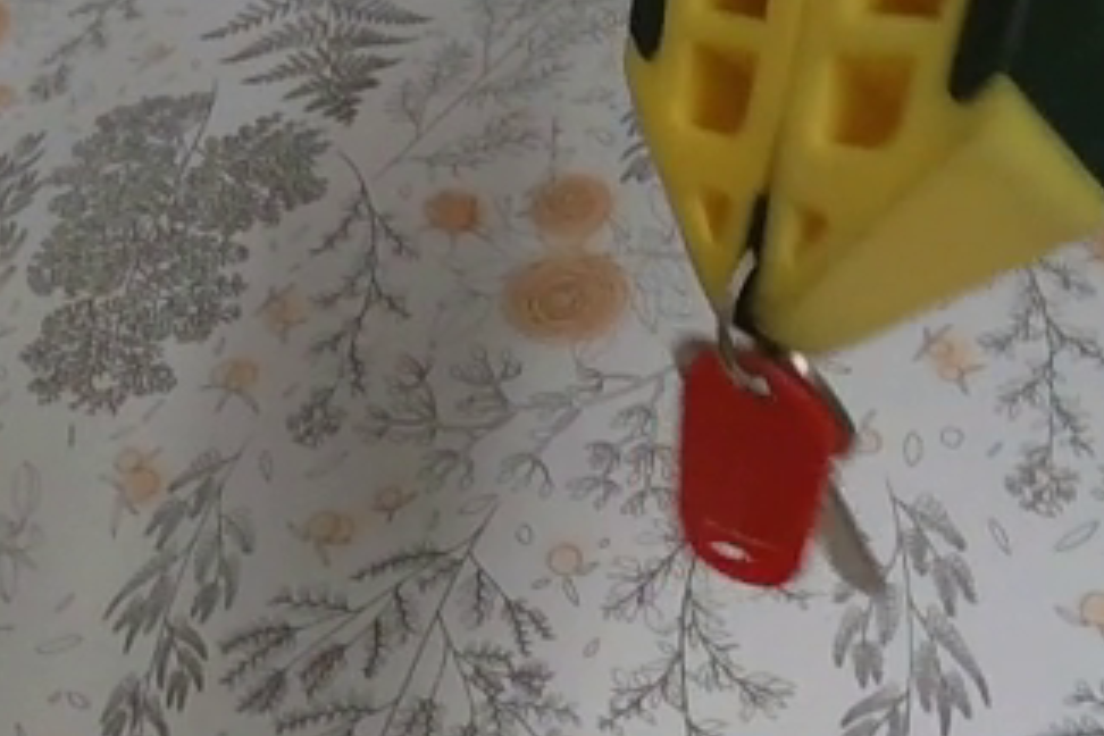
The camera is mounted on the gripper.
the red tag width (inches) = 0.7
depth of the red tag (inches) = 6.5
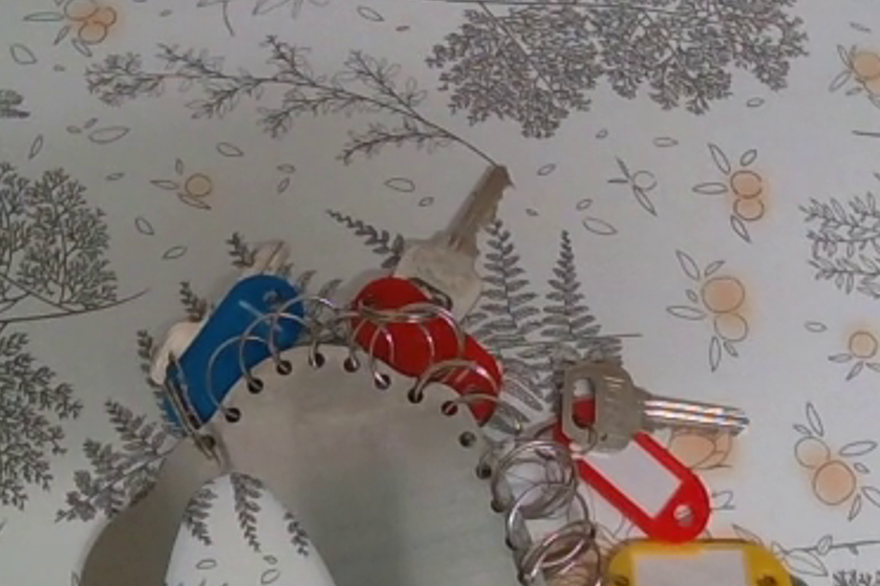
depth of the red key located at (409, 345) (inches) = 9.9
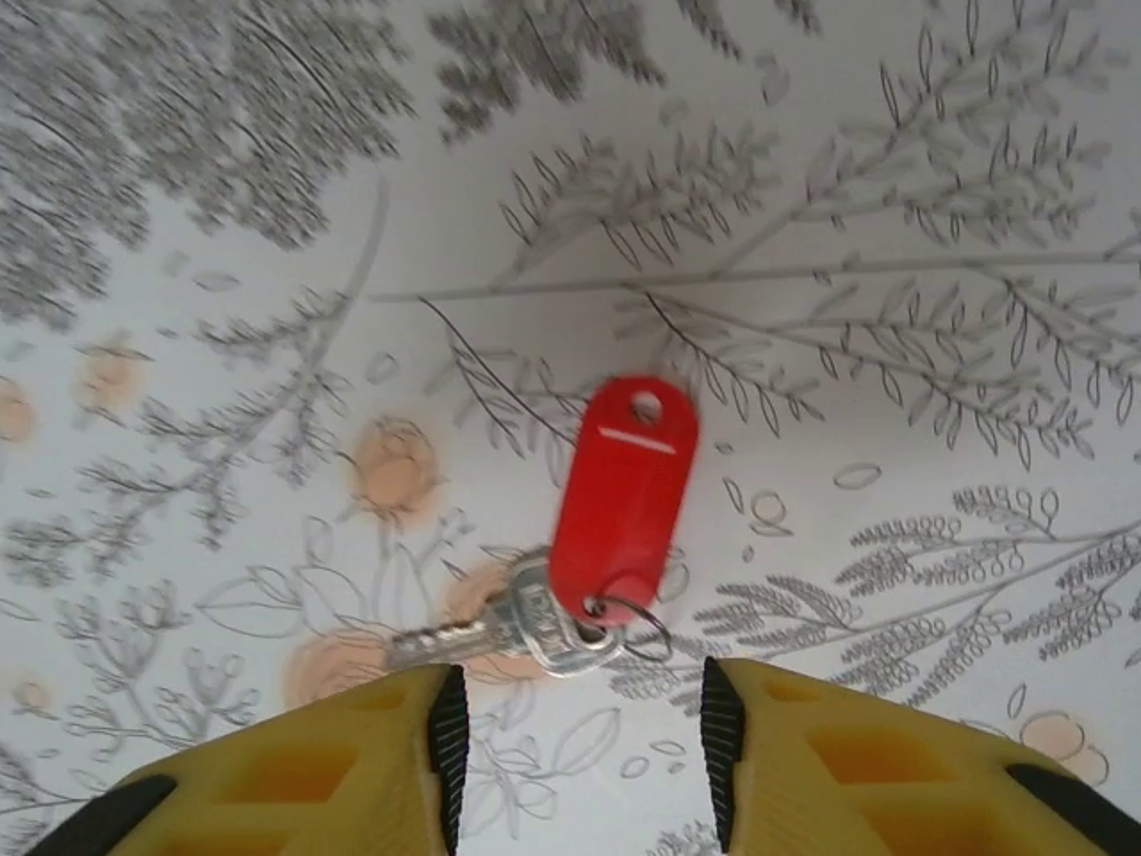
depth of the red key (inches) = 5.0
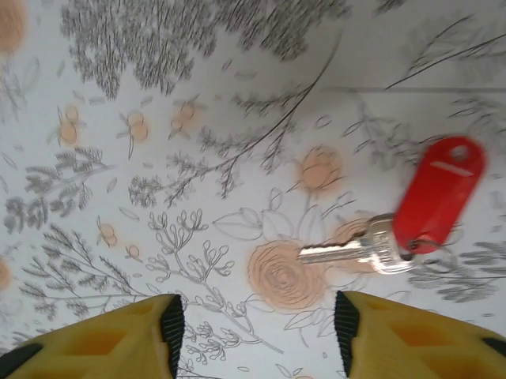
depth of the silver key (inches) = 5.3
